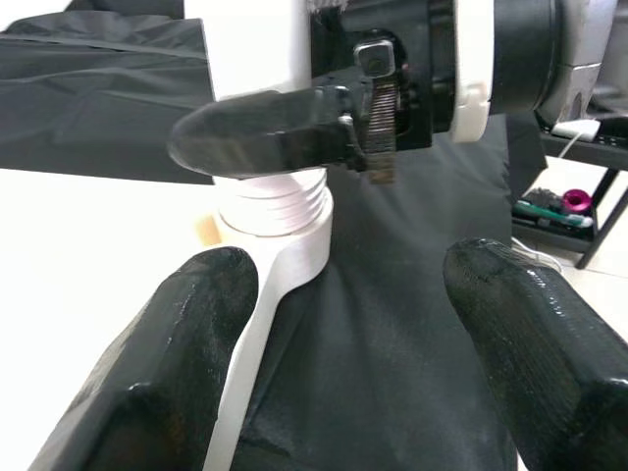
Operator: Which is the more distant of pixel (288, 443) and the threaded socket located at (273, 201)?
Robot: the threaded socket located at (273, 201)
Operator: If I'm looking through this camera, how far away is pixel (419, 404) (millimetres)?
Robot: approximately 184 millimetres
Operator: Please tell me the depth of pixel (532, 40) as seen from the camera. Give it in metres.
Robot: approximately 0.113 metres
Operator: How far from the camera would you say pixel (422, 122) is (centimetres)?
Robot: approximately 12.8 centimetres
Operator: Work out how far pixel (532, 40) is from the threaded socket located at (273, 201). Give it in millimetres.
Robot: approximately 126 millimetres
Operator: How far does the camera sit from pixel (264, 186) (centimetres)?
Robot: approximately 19.3 centimetres
